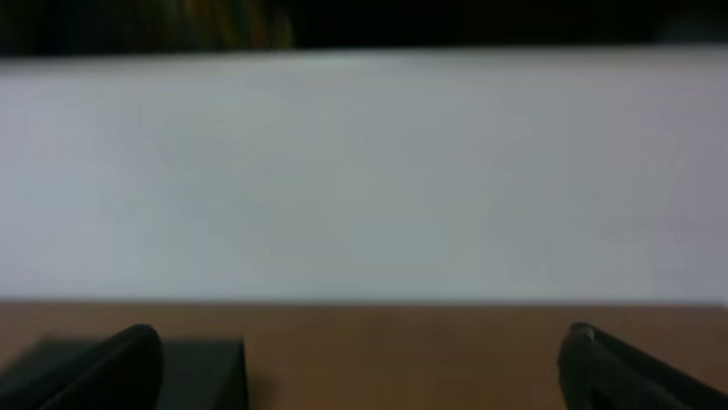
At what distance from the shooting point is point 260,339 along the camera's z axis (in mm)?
454

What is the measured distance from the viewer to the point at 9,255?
1.687ft

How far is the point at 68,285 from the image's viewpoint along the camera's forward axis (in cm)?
52.4

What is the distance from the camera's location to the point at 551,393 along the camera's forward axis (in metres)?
0.377

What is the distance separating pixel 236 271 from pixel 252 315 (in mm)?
57

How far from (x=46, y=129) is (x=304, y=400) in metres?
0.420

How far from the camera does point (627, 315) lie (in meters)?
0.486

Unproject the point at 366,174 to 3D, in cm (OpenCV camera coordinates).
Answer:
(0.3, -3.5, 47.3)

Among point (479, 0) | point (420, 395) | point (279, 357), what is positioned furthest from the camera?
point (479, 0)

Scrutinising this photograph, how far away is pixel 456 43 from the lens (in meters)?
0.479

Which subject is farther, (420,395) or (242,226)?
(242,226)

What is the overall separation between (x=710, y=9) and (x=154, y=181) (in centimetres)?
65.2

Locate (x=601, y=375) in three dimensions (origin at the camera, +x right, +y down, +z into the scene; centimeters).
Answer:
(4.4, 3.1, 7.7)

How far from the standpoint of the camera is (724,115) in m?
0.442

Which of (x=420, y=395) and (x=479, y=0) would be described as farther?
(x=479, y=0)

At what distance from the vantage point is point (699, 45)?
467mm

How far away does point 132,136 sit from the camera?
18.41 inches

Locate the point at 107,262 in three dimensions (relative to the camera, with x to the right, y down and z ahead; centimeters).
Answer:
(-32.3, 7.3, 51.3)

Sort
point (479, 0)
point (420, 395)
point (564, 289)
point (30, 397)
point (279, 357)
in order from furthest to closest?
1. point (564, 289)
2. point (479, 0)
3. point (279, 357)
4. point (420, 395)
5. point (30, 397)

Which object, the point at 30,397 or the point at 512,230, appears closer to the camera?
the point at 30,397

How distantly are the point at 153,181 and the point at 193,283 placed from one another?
13.5 centimetres

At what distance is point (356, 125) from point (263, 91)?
0.351 ft

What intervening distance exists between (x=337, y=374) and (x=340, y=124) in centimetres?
25.9
